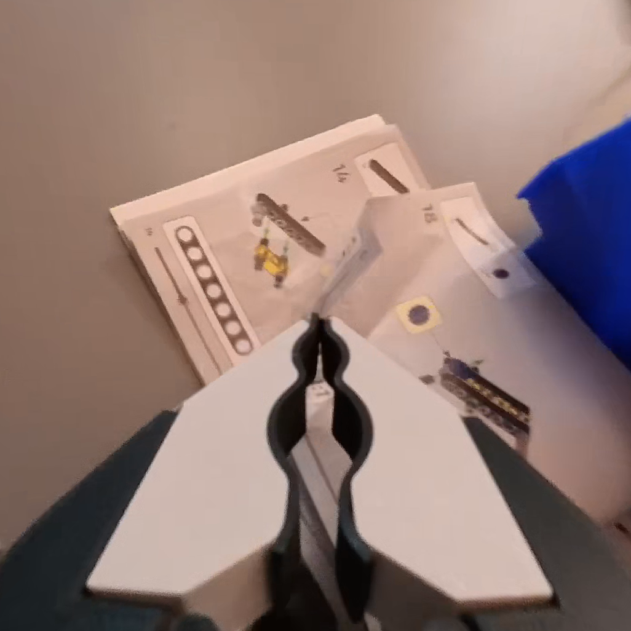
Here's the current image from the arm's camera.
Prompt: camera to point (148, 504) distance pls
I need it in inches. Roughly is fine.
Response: 3

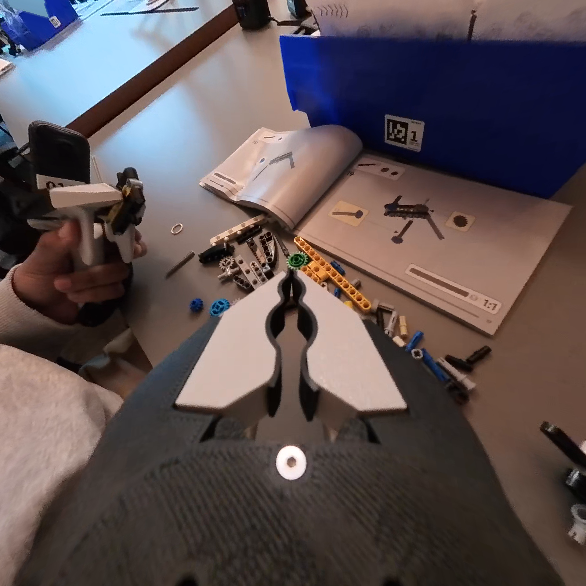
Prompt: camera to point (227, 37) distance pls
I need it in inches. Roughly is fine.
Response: 23

